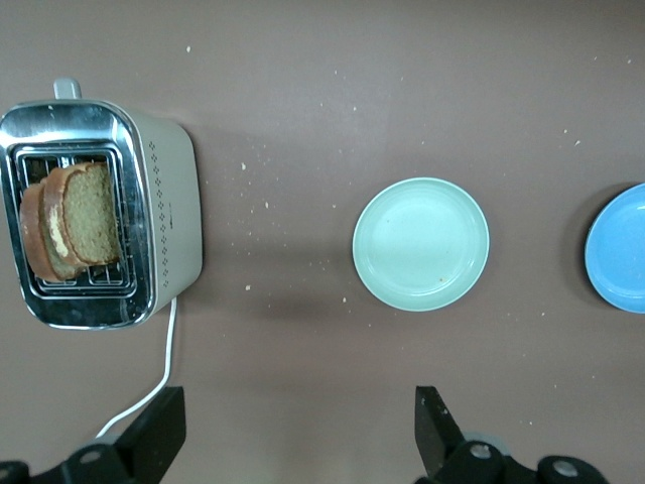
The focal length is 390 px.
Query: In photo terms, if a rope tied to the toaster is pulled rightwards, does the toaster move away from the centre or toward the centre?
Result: toward the centre
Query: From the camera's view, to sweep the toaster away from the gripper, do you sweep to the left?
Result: yes
